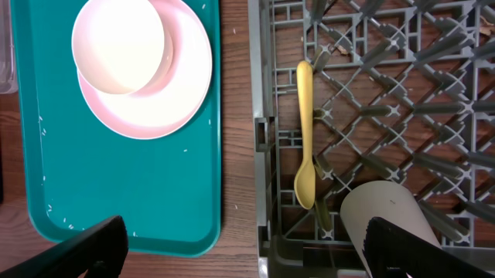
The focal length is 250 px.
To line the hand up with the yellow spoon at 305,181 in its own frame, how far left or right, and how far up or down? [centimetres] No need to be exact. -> 6 to the right and 8 down
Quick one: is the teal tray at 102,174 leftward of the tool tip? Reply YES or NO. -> YES
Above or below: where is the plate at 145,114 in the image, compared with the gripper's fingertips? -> above
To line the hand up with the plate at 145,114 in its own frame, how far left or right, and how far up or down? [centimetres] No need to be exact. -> 14 to the left and 4 down
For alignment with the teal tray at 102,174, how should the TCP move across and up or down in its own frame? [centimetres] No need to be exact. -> 21 to the left and 13 down
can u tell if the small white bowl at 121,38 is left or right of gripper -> left
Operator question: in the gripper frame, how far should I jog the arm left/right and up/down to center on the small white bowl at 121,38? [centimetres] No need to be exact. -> 17 to the left and 5 up
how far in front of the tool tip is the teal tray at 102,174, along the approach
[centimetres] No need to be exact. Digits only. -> 23
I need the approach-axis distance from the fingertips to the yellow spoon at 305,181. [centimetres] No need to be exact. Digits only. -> 15
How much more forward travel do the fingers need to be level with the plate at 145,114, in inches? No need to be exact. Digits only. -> 10
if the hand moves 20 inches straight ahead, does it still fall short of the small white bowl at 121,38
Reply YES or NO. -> NO
